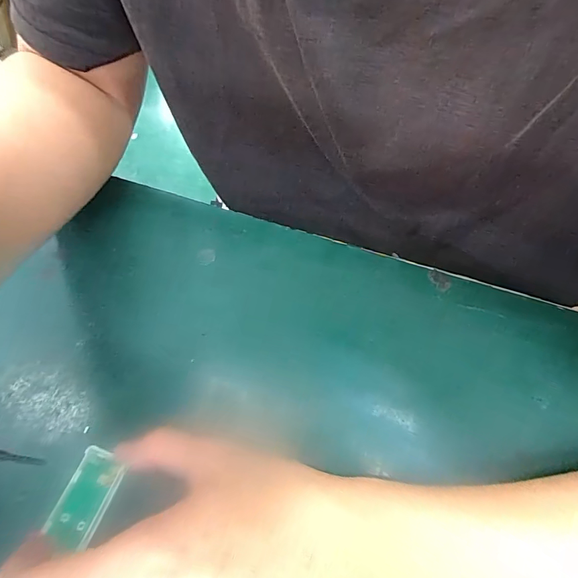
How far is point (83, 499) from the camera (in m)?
0.202
